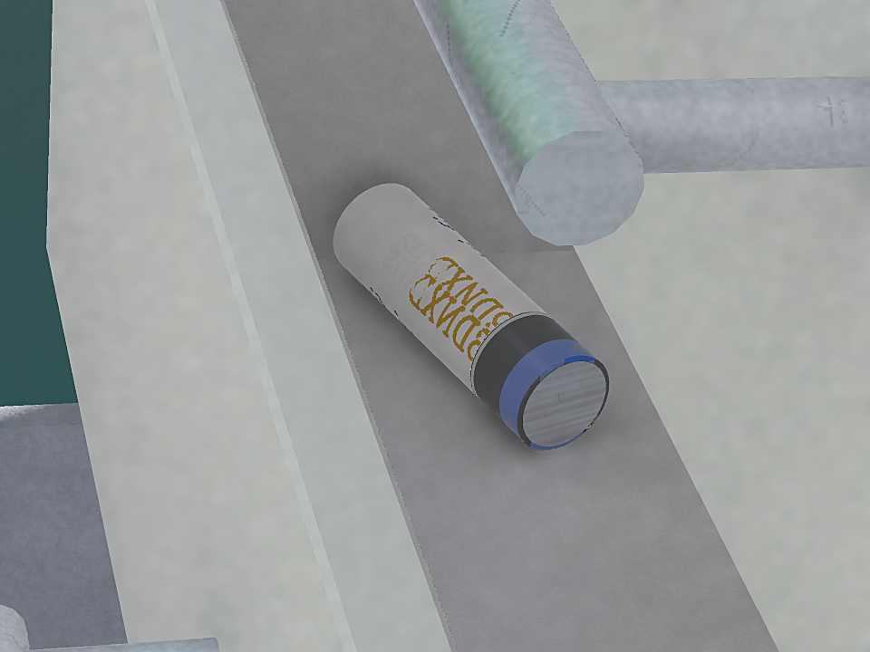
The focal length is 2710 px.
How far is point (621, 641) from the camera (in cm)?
47.1
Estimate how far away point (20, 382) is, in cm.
100.8
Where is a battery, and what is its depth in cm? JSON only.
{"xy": [471, 317], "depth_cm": 52.1}
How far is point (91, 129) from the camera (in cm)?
48.0
